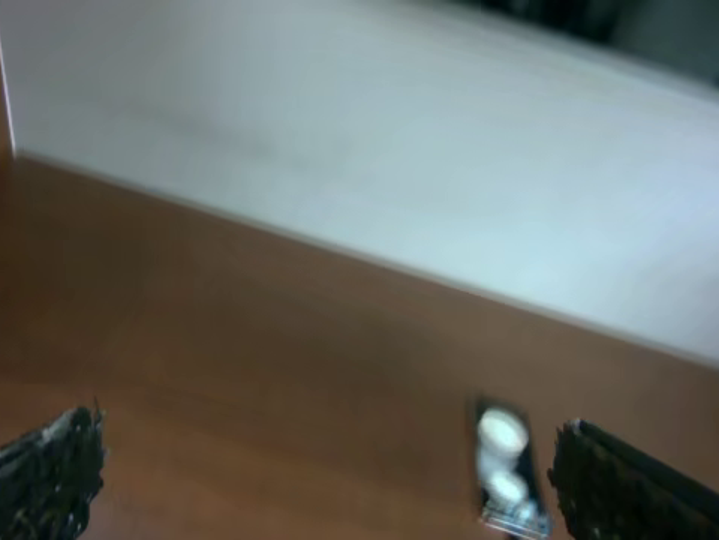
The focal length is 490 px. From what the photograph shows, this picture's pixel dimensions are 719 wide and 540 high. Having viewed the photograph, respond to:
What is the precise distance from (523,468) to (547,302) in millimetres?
385

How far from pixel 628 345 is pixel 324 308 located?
540mm

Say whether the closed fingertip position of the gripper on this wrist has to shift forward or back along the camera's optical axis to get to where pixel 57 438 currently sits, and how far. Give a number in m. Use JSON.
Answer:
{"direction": "back", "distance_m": 0.017}

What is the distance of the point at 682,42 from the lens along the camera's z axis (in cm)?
65.5

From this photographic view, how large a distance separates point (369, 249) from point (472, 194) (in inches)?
7.45

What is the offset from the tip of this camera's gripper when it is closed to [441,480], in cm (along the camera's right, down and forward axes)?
(8.8, 18.0, 40.2)

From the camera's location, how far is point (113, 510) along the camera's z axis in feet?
1.23

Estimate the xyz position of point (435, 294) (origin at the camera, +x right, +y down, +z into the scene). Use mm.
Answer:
(121, 40, 791)

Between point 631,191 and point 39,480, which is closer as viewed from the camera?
point 39,480

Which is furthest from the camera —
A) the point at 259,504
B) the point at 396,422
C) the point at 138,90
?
the point at 138,90

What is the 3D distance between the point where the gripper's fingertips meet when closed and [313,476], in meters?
0.40

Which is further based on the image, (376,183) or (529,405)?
(376,183)

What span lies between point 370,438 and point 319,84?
1.576 ft

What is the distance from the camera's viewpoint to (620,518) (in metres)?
0.08

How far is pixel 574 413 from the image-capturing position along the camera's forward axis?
2.138 feet

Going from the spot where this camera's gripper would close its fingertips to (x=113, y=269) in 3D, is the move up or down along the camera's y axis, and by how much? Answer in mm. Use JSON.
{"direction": "up", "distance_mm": 35}

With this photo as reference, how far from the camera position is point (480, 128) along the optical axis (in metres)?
0.71

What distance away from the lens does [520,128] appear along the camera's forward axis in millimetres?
706

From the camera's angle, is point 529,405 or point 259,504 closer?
point 259,504

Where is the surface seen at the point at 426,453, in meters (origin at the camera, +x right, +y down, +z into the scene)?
(0.070, 0.195, 0.520)

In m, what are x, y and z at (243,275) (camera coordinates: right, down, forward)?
(-0.163, 0.007, 0.678)

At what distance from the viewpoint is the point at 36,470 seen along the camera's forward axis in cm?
7.2

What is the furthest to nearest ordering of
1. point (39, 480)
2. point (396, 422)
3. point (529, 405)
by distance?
point (529, 405)
point (396, 422)
point (39, 480)

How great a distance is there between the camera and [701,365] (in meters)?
0.87

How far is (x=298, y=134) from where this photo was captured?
28.70 inches

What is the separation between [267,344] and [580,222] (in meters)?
0.52

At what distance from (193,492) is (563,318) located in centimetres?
67.5
